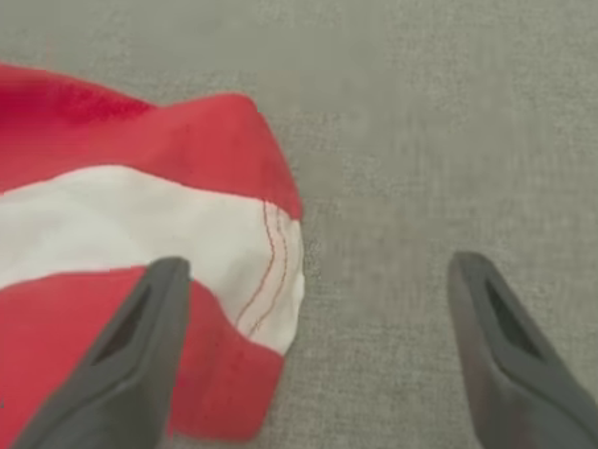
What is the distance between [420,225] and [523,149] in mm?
48

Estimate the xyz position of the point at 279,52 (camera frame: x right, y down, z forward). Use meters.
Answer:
(-0.008, -0.070, 0.268)

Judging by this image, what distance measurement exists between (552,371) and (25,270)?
0.135 metres

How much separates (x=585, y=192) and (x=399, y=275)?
0.067 metres

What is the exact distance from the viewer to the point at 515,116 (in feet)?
0.741

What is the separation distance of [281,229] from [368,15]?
0.441 ft

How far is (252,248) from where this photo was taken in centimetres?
17.9

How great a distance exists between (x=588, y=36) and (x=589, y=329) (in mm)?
141

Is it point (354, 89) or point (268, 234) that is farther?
point (354, 89)

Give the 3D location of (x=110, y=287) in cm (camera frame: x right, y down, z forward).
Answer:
(-4.6, 1.5, 16.1)

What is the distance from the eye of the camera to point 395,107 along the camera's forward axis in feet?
0.775

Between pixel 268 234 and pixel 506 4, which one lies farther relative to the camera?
pixel 506 4

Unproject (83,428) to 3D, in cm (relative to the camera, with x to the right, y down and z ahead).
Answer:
(-2.5, 2.4, 7.7)

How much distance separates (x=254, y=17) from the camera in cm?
29.0

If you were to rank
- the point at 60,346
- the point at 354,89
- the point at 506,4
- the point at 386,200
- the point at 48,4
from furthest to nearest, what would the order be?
the point at 48,4 → the point at 506,4 → the point at 354,89 → the point at 386,200 → the point at 60,346

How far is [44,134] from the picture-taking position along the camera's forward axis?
211 mm

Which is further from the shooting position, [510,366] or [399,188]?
[399,188]

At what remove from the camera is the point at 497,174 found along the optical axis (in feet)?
0.683

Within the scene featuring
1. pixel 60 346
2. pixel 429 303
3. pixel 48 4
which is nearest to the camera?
pixel 60 346

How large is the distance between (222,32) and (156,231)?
13.8 centimetres

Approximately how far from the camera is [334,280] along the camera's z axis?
18.8 centimetres

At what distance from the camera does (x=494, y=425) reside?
0.278 feet

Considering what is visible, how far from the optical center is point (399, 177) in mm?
212
